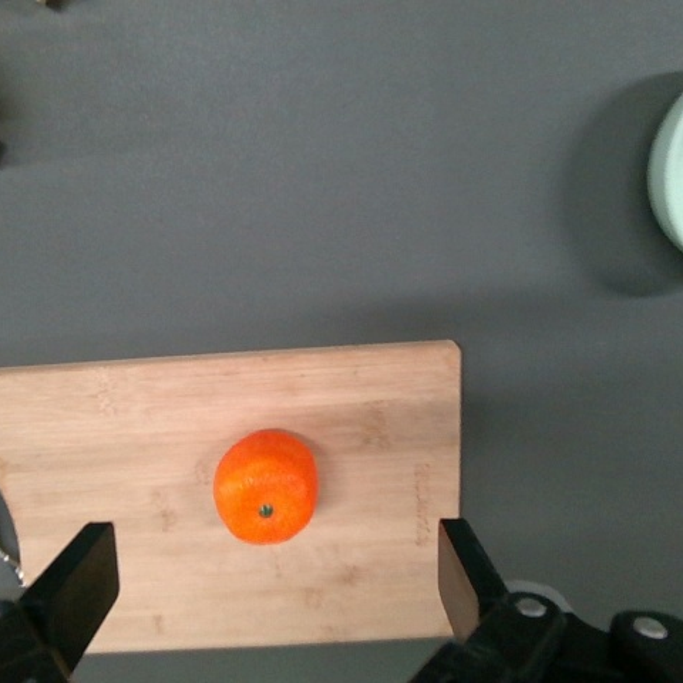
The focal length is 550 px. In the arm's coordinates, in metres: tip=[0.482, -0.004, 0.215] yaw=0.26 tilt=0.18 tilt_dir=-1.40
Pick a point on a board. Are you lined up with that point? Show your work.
Board: pixel (118, 441)
Where the gripper would land: (304, 357)
Error right in the image ≈ -0.132 m
Error up in the image ≈ -0.060 m
Image right, in the arm's axes = (cos(yaw), sin(yaw)) = (cos(0.26), sin(0.26)) = (0.966, 0.257)
Image up, in the arm's axes = (-sin(yaw), cos(yaw)) = (-0.257, 0.966)
Move = error right × image right + error up × image up = -0.132 × (0.966, 0.257) + (-0.060) × (-0.257, 0.966) = (-0.112, -0.092) m
New position = tip + move = (0.482, -0.004) + (-0.112, -0.092) = (0.370, -0.096) m
Length of the move = √((-0.112)² + (-0.092)²) = 0.145 m
Lined up (within 0.02 m)? 0.145 ≥ 0.02, so no
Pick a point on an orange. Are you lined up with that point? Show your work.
Orange: pixel (263, 487)
Where the gripper would land: (304, 357)
Error right in the image ≈ -0.024 m
Error up in the image ≈ -0.066 m
Image right, in the arm's axes = (cos(yaw), sin(yaw)) = (cos(0.26), sin(0.26)) = (0.966, 0.257)
Image up, in the arm's axes = (-sin(yaw), cos(yaw)) = (-0.257, 0.966)
Move = error right × image right + error up × image up = -0.024 × (0.966, 0.257) + (-0.066) × (-0.257, 0.966) = (-0.006, -0.070) m
New position = tip + move = (0.482, -0.004) + (-0.006, -0.070) = (0.476, -0.074) m
Length of the move = √((-0.006)² + (-0.070)²) = 0.070 m
Lined up (within 0.02 m)? 0.070 ≥ 0.02, so no
